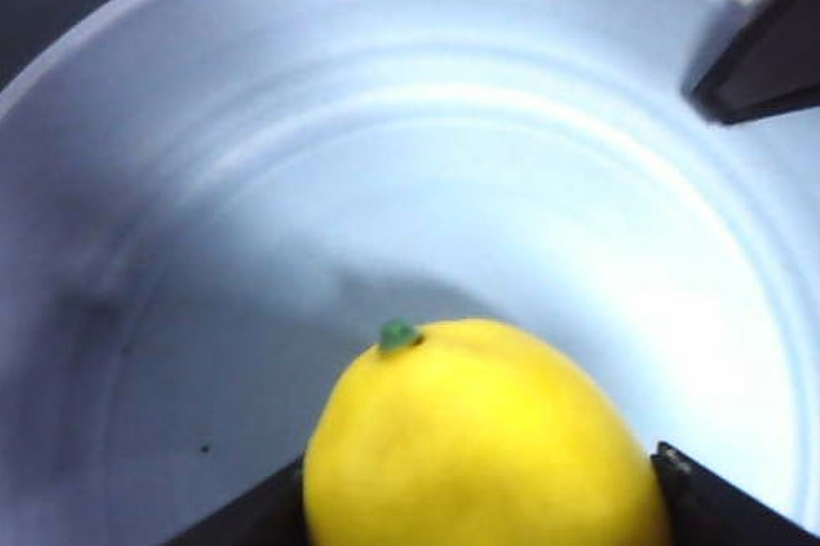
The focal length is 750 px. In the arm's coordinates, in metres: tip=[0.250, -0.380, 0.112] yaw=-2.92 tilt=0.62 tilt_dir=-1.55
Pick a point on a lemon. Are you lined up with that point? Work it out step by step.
Lemon: at (487, 516)
Spot straight below the gripper: (491, 470)
Error right in the picture ≈ -0.005 m
Error up in the picture ≈ -0.008 m
Picture right, in the arm's axes = (cos(yaw), sin(yaw)) = (cos(-2.92), sin(-2.92)) = (-0.976, -0.220)
Picture up, in the arm's axes = (-sin(yaw), cos(yaw)) = (0.220, -0.976)
Move = error right × picture right + error up × picture up = -0.005 × (-0.976, -0.220) + (-0.008) × (0.220, -0.976) = (0.003, 0.009) m
Goal = tip + move = (0.250, -0.380) + (0.003, 0.009) = (0.253, -0.371) m
Distance to move = √(0.003² + 0.009²) = 0.009 m
Lined up (within 0.02 m)? 0.009 < 0.02, so yes
